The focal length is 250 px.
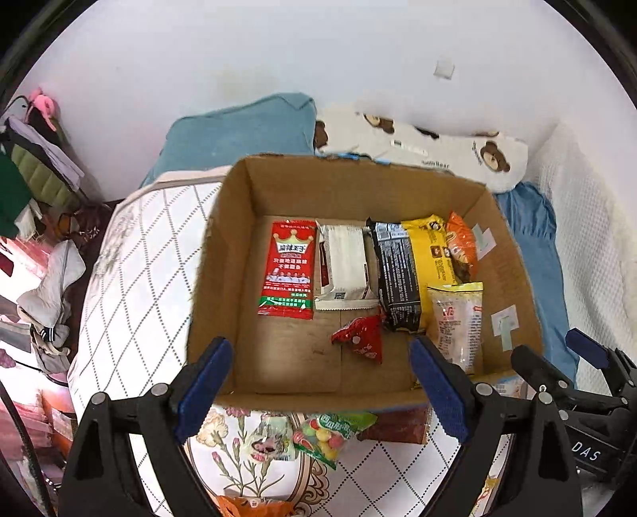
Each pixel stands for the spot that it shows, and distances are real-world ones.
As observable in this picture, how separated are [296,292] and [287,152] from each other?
30.32 inches

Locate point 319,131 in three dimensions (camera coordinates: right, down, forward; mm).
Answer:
(1, -560, 878)

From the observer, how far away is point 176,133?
888 mm

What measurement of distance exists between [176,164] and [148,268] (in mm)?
817

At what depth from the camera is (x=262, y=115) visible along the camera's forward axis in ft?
2.840

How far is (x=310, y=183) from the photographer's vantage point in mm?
288

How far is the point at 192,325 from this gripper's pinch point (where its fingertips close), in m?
0.101

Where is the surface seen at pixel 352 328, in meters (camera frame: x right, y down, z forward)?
(0.034, 0.061, 0.246)

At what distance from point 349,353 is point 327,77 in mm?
1026

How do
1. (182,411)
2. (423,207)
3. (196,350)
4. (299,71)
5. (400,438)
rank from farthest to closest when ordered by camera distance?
(299,71), (423,207), (400,438), (196,350), (182,411)

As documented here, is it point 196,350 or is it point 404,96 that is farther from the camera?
point 404,96

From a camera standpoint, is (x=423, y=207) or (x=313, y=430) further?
(x=423, y=207)

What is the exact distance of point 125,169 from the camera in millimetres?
1150

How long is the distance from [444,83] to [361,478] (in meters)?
1.254

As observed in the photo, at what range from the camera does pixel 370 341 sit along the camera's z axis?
0.810 ft

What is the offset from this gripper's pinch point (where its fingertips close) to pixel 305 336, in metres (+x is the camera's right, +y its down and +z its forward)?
(-0.016, 0.040, 0.140)

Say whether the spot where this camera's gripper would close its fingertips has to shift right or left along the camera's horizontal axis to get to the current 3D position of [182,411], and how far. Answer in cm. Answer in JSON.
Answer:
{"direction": "left", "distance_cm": 4.4}

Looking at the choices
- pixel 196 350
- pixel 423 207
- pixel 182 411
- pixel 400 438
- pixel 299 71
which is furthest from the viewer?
pixel 299 71

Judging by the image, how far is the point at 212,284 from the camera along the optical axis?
20.5 cm

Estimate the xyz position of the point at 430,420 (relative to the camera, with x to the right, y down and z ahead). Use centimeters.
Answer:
(13.8, 18.9, 24.1)

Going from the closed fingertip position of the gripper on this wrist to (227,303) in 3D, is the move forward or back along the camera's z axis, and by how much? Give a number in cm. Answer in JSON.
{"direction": "forward", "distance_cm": 10.7}

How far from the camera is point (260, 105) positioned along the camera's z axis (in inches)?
33.91

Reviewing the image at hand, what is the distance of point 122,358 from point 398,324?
37.8cm

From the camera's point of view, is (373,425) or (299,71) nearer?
(373,425)

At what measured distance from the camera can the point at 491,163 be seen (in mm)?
800

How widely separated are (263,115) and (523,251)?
48.38 inches

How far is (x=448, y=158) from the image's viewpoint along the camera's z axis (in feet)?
2.813
